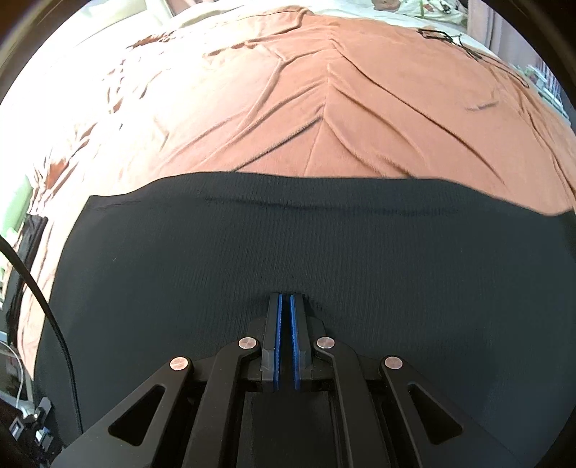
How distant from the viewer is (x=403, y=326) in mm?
105

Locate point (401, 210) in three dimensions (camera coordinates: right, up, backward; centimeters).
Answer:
(7.1, 2.2, -12.6)

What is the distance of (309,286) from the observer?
0.121 metres

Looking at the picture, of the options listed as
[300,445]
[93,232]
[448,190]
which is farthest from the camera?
[93,232]

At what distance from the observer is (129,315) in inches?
5.16

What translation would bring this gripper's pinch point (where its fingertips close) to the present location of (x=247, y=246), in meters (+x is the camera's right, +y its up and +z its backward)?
(-0.022, 0.037, -0.005)

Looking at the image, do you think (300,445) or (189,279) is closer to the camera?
(300,445)

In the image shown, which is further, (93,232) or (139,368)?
(93,232)

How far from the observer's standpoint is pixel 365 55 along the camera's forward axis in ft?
0.788

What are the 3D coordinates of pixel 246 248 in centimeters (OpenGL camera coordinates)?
(-2.1, -0.1, -13.3)

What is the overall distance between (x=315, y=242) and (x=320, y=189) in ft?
0.115

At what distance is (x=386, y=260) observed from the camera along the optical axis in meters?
0.118

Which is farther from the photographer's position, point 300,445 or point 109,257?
point 109,257

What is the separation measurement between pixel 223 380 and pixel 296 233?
0.090m

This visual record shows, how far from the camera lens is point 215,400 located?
53mm

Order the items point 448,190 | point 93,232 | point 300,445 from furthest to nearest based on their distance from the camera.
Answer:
point 93,232
point 448,190
point 300,445

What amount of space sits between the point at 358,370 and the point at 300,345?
0.080 ft

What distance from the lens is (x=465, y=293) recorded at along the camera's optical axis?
4.01 inches

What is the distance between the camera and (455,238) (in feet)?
0.372

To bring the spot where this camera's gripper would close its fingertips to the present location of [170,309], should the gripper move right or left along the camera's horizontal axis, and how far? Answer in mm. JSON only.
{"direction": "left", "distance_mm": 70}

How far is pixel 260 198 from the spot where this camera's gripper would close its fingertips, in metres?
0.070

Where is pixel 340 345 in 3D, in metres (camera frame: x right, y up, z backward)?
(0.021, -0.036, -0.079)

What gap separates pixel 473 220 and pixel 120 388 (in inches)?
10.65

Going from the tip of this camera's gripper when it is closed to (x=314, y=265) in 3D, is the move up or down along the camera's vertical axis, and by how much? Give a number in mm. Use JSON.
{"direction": "up", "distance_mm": 27}

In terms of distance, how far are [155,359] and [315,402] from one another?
0.100 meters

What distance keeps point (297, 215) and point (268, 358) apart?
0.280 feet

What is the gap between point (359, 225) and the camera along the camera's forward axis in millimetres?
128
